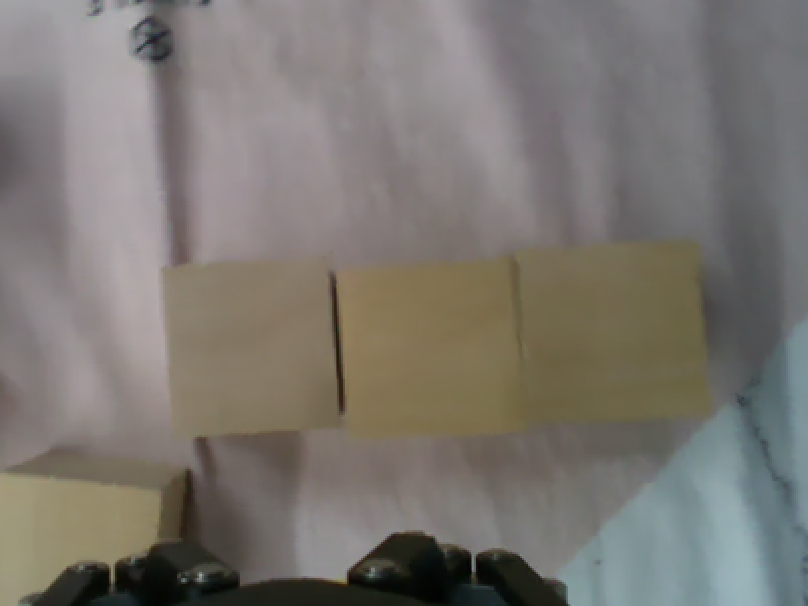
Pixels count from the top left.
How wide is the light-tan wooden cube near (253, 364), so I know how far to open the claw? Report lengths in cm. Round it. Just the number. 6
